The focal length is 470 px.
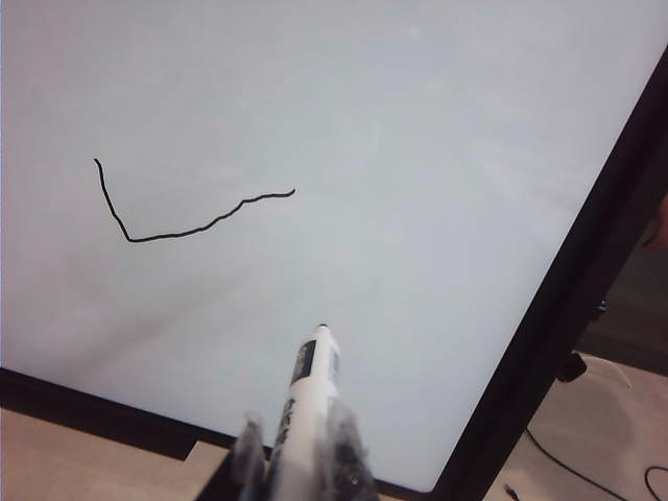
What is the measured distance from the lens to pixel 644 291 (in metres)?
2.004

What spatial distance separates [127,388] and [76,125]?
228mm

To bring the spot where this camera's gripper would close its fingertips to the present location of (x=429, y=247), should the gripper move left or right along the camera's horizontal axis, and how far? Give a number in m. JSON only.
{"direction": "right", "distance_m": 0.072}

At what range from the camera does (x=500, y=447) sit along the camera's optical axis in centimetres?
37.9

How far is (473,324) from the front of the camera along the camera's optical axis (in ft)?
1.157

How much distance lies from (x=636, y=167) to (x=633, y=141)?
0.62 inches

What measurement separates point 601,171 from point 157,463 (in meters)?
0.542

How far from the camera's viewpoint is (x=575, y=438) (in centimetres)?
160.3

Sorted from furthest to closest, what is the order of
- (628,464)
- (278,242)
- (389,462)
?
(628,464) > (389,462) > (278,242)

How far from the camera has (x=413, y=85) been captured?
0.292 metres

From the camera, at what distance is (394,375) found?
37.9 cm

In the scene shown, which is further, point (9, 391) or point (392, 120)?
point (9, 391)

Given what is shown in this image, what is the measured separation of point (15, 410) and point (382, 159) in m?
0.381

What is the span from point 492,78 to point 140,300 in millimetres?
304

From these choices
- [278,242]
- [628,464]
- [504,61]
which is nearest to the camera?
[504,61]

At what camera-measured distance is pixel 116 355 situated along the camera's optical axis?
40.7 cm

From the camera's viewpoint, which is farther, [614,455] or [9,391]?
[614,455]

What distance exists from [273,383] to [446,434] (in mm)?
150

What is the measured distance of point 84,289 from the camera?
1.259 feet

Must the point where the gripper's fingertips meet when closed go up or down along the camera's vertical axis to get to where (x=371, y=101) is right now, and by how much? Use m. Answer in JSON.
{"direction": "up", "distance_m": 0.130}

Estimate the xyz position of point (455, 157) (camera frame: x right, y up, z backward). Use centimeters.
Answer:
(7.4, 5.9, -30.6)

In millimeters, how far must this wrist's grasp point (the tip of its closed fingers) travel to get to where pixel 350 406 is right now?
315

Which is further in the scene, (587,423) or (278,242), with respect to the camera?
(587,423)

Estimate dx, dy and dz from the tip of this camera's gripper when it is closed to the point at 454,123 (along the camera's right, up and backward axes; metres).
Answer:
(0.081, 0.116, -0.202)

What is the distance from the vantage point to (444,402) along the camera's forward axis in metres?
0.384

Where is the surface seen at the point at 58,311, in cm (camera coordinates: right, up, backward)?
(-23.3, -5.2, -39.6)

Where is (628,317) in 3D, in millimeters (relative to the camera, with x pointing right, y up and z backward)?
(1248, -298, -2062)
